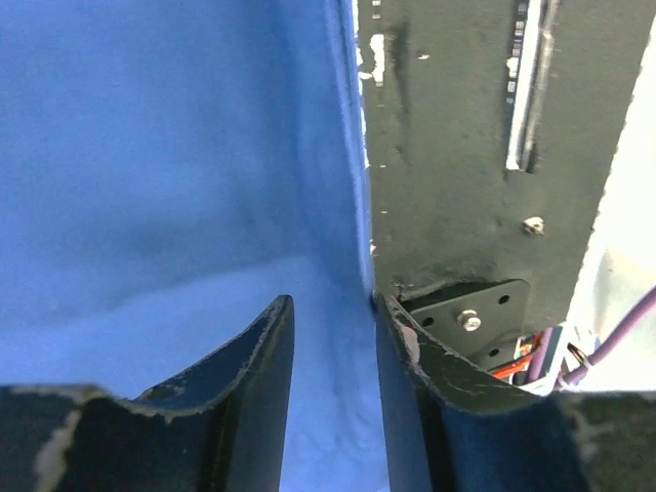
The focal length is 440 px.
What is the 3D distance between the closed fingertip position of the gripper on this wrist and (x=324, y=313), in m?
0.050

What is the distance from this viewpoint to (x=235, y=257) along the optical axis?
0.168 meters

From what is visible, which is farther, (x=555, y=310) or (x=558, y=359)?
(x=558, y=359)

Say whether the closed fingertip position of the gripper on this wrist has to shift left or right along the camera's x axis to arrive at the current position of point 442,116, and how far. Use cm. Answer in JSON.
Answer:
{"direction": "right", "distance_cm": 3.9}

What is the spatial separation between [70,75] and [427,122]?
0.112 m

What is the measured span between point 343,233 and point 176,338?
0.266 ft

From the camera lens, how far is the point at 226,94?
0.440 ft

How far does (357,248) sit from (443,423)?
128mm

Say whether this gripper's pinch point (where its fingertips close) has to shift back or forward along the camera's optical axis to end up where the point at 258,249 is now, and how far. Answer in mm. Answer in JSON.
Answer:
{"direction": "forward", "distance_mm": 20}

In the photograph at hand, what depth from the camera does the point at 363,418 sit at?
9.66 inches

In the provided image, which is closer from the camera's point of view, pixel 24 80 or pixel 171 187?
pixel 24 80

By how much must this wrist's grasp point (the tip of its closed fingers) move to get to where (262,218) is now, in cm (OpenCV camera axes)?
(-2.5, -2.9, 1.3)

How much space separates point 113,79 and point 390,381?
10.9 cm

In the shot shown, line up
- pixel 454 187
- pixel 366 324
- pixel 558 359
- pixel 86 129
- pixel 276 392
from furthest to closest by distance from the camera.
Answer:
pixel 558 359 → pixel 366 324 → pixel 454 187 → pixel 86 129 → pixel 276 392

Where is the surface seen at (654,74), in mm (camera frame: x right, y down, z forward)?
(129, -68, 171)

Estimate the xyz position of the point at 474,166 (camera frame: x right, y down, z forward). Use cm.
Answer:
(5.8, -3.1, 17.4)

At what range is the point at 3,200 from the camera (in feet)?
0.439

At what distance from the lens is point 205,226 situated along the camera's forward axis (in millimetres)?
156

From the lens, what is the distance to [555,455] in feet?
0.102

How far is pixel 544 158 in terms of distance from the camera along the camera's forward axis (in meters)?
0.178

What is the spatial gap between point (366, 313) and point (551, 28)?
13.0cm

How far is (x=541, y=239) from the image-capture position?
0.672 feet

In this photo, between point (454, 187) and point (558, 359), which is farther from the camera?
point (558, 359)

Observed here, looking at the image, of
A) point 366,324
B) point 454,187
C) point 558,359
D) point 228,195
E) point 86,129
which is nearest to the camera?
point 86,129

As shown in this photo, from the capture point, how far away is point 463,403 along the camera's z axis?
6.3cm

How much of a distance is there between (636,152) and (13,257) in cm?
24.8

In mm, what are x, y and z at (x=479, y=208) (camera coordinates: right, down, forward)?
(64, -16, 185)
